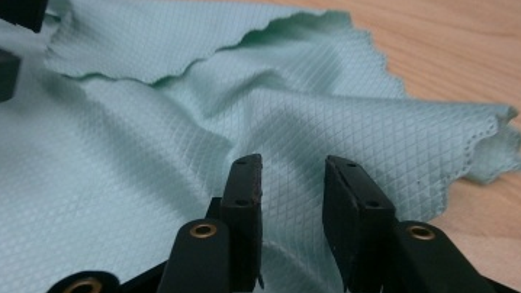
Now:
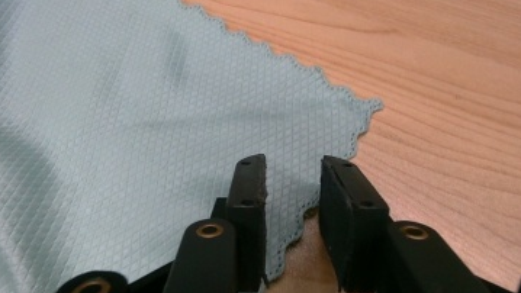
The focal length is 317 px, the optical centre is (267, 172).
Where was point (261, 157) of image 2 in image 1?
on the gripper
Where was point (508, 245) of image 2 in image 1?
out of view
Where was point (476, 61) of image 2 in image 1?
out of view
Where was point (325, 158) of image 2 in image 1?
on the gripper
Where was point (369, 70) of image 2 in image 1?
[491, 64]
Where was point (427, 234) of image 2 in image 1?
on the gripper
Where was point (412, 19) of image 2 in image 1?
out of view
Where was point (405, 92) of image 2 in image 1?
out of view
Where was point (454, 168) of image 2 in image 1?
out of view
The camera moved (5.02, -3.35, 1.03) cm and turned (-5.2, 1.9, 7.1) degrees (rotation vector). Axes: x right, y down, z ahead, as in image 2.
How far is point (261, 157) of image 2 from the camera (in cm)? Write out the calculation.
Same point in image 1: it moves with the camera, so can't triangulate
Estimated depth ≈ 9.6 cm
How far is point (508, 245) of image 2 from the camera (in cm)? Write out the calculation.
Same point in image 1: out of view, so can't triangulate
Estimated depth ≈ 10.4 cm
